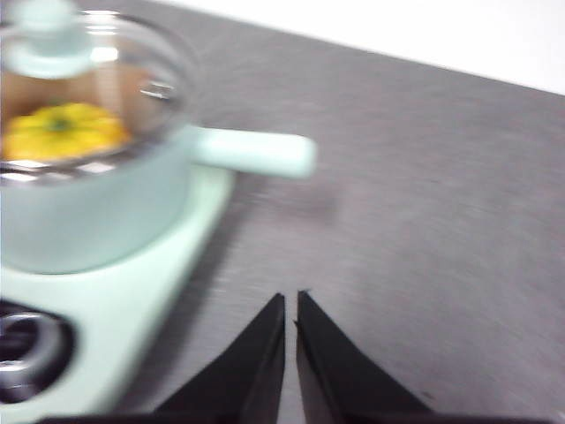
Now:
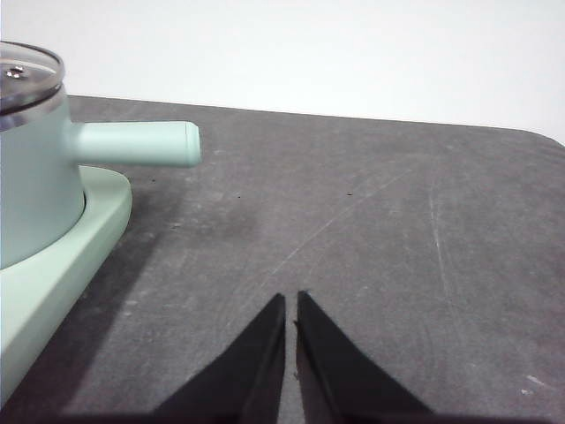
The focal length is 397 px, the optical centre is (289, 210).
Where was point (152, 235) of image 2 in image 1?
[242, 206]
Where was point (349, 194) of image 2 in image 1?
[433, 180]
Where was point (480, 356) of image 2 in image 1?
[526, 393]
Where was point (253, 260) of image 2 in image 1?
[330, 250]
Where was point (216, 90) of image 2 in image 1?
[309, 20]
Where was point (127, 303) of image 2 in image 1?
[219, 279]
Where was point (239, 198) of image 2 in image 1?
[322, 171]
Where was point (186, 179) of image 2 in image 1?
hidden
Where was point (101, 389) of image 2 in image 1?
[200, 362]
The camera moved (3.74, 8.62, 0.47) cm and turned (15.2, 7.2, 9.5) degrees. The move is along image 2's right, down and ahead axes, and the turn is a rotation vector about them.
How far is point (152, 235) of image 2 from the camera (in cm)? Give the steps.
Same point in image 1: (242, 206)
Lens distortion: small
Corrected for the turn = (242, 206) rotated by (-15.2, -7.2, -9.5) degrees = (197, 327)
Parallax in y = 327 - 235 = 92 px
Pixels from centre = 327 - 210 = 117 px
Depth = (focal length * move down - pixels from centre * move ahead) / parallax = (397 * 8.62 - 117 * 0.47) / 92 = (3422.14 - 54.99) / 92 = 3367.15 / 92 = 36.6 cm
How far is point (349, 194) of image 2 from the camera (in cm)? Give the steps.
Same point in image 1: (433, 180)
Lens distortion: small
Corrected for the turn = (433, 180) rotated by (-15.2, -7.2, -9.5) degrees = (382, 266)
Parallax in y = 266 - 194 = 72 px
Pixels from centre = 266 - 210 = 56 px
Depth = (focal length * move down - pixels from centre * move ahead) / parallax = (397 * 8.62 - 56 * 0.47) / 72 = (3422.14 - 26.32) / 72 = 3395.82 / 72 = 47.2 cm
